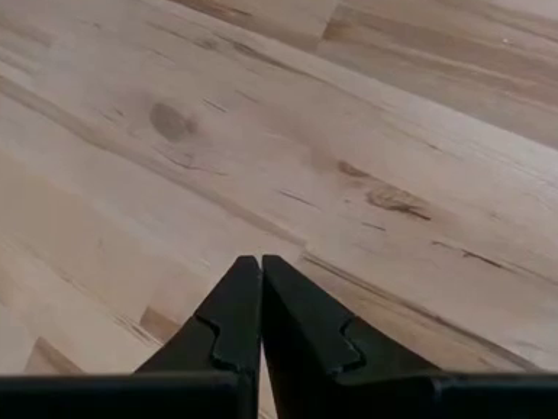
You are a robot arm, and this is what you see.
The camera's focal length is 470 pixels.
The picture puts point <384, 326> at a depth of 23.7 cm.
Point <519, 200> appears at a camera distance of 22.6 cm.
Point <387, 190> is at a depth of 23.9 cm.
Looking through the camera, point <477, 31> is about 23.3 cm away.
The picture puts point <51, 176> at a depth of 28.8 cm.
